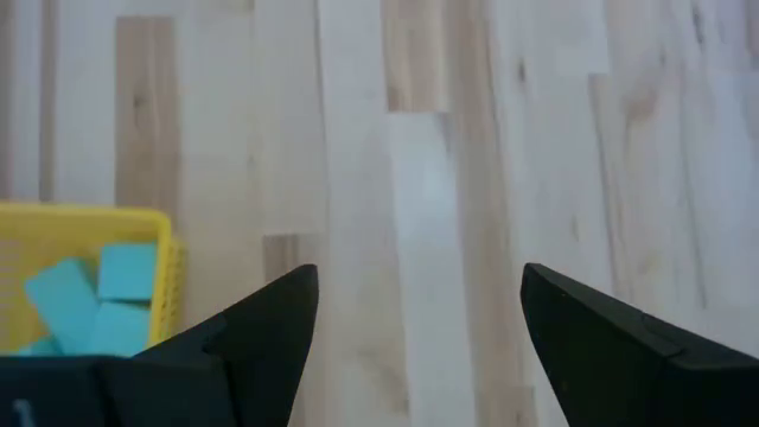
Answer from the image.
Suppose the small cyan block @ column 127, row 260 stays put and the gripper edges right from the camera's view. Does the gap between them shrink?
[A] no
[B] yes
[A]
From the wrist camera's view, which side of the small cyan block @ column 127, row 260 faces toward the gripper: left or right?
[A] right
[B] left
[A]
